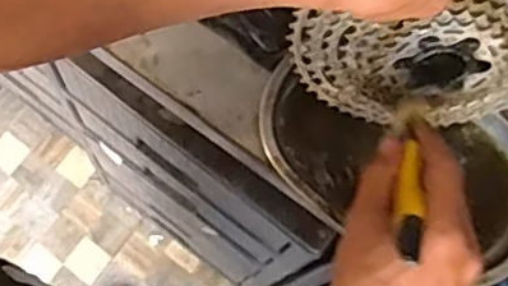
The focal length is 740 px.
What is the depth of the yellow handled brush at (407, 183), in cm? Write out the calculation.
Edges: (409, 106), (409, 260)
Physical size across the view ≈ 9.9 cm
Size in pixels = 260 - 106 = 154 px
Distance = focal length · physical size / size in pixels = 740 · 9.9 / 154 = 47.6 cm
